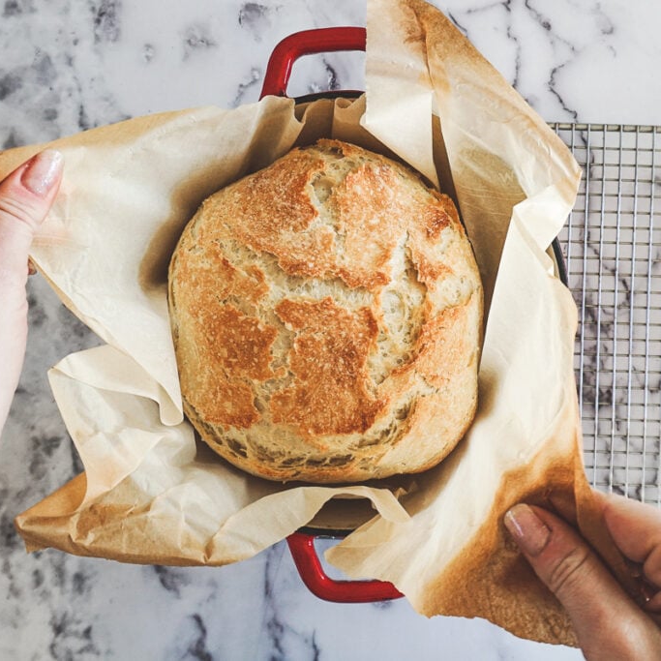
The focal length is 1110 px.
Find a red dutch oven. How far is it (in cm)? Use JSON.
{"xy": [281, 87], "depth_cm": 64.6}
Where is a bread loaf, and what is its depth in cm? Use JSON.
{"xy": [327, 318], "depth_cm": 60.8}
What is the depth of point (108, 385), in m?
0.630
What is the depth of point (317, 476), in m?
0.646
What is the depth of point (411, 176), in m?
0.655
